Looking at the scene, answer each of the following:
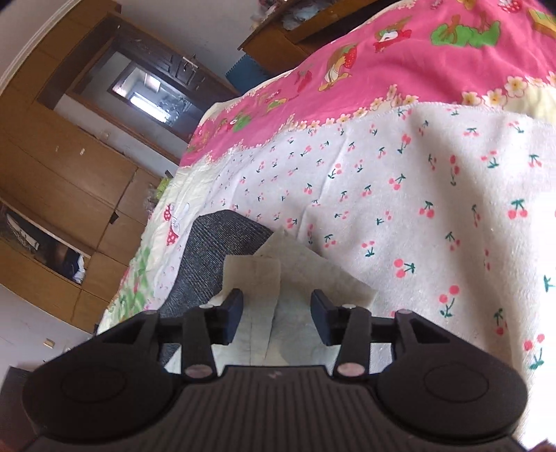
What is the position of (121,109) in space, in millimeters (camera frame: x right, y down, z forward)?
(-2173, -1761, 2871)

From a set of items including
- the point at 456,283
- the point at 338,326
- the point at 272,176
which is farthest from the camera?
the point at 272,176

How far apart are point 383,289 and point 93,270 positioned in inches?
96.31

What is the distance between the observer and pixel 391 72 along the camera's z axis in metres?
0.263

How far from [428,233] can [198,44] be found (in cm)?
257.8

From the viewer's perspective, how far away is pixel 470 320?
0.099 metres

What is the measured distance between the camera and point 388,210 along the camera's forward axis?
18.9 cm

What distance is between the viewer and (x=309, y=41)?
3.226 feet

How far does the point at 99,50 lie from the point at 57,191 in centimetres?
166.4

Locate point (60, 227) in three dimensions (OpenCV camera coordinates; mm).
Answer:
(-1799, -54, 1620)

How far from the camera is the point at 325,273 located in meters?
0.159

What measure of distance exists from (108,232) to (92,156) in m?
0.671

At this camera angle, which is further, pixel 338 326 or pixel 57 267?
pixel 57 267

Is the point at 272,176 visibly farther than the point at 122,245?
No

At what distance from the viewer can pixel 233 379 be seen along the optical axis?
53 mm

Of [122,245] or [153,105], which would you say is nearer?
[122,245]

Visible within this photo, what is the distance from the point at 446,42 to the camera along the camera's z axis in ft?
0.614

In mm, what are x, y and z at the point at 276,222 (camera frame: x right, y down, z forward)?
(1, -14, 306)

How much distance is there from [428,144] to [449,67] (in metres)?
0.114

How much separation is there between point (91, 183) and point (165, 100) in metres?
2.089

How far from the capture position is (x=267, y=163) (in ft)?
1.224

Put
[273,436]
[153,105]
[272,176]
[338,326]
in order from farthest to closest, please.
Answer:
[153,105] → [272,176] → [338,326] → [273,436]

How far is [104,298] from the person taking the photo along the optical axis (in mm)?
1966
